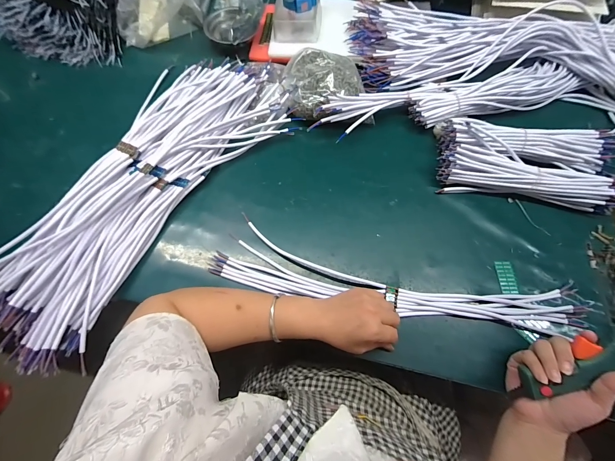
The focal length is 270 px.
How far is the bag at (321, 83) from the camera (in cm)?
55.6
